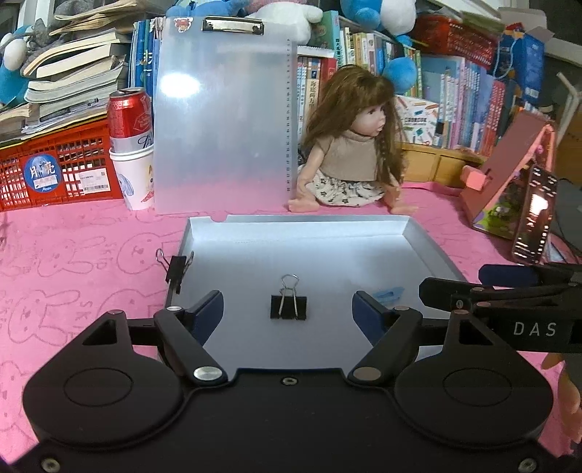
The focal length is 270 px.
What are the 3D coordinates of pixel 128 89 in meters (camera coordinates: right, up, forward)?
(-0.225, 0.195, 0.294)

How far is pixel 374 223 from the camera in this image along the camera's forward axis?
0.36m

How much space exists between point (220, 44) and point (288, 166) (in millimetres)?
228

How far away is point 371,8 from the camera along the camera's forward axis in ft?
1.23

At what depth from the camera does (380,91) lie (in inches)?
13.65

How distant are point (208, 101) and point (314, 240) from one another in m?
0.26

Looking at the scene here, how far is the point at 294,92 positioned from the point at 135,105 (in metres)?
0.24

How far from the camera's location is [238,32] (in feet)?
1.11

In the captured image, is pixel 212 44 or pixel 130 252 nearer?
pixel 130 252

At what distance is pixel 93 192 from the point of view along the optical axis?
38.8 centimetres

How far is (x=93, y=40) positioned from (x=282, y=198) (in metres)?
0.40

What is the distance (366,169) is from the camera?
1.389 feet

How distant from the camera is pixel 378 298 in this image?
259mm

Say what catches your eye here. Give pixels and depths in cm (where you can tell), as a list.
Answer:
- translucent clipboard (222, 120): 37.4 cm
- red crate (51, 171)
- paper cup (134, 179): 34.8 cm
- black binder clip (288, 306): 24.1 cm
- shallow grey tray (327, 224): 34.2 cm
- doll (355, 153): 41.2 cm

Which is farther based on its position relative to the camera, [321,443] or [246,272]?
[246,272]

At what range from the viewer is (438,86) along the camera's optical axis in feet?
1.51

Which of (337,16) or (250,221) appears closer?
(250,221)

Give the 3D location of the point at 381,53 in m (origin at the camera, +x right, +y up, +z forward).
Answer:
(0.187, 0.359, 0.448)
